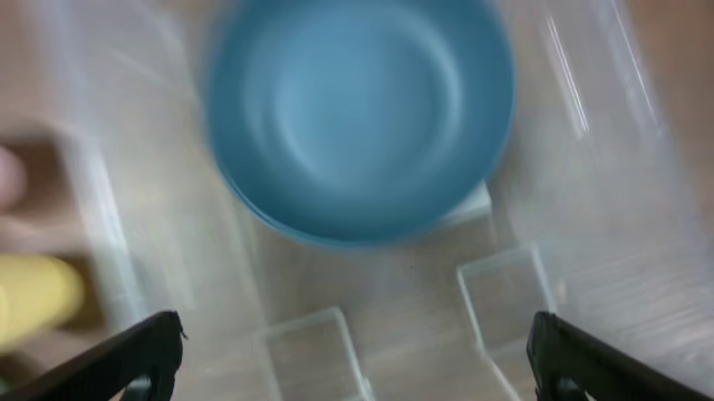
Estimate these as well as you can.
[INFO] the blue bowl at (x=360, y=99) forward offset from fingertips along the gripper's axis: 227 mm
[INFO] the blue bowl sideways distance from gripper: 3 mm right
